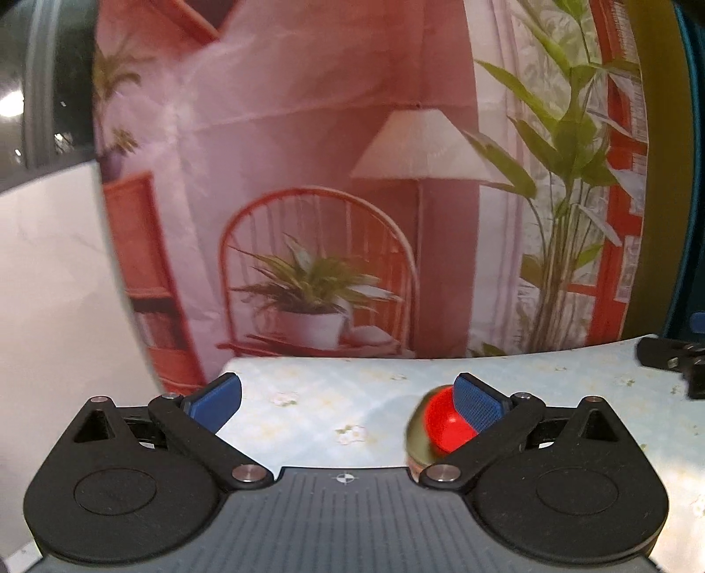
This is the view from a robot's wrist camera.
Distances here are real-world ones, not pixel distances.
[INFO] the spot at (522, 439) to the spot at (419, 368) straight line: 0.54m
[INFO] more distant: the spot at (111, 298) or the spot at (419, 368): the spot at (111, 298)
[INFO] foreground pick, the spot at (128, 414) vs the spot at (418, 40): the spot at (128, 414)
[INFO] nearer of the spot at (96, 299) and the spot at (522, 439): the spot at (522, 439)
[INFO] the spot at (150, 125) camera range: 0.56m
